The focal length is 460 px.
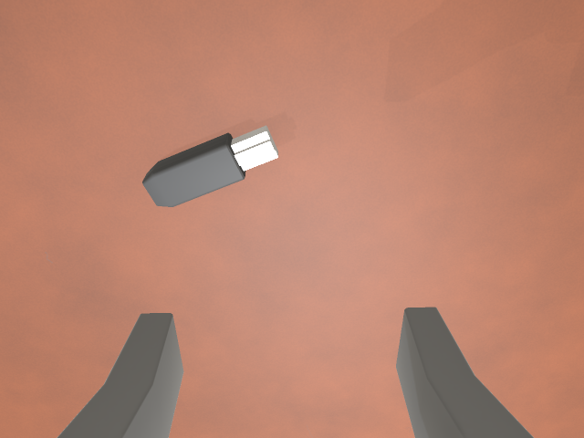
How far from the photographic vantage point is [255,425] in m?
0.280

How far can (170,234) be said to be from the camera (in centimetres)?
20.7

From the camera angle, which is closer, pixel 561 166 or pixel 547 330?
pixel 561 166

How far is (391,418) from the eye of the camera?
0.282 m

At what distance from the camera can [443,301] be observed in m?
0.235

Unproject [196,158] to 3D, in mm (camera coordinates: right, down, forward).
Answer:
(-36, -23, 174)

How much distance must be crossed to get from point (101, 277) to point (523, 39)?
0.204m

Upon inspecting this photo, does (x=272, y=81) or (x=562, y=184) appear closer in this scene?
(x=272, y=81)

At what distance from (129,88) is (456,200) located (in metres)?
0.144

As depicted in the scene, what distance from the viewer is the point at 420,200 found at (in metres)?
0.204

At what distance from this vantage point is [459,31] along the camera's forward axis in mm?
168

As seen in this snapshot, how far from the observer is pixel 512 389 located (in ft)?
0.896

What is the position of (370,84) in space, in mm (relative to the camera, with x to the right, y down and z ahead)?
(30, -51, 176)

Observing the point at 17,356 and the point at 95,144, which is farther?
the point at 17,356

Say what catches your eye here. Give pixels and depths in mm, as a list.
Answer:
- plug [208,167]: 176 mm

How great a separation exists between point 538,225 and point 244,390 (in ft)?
0.580

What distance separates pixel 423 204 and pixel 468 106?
0.046 m

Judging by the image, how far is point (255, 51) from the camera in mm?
168
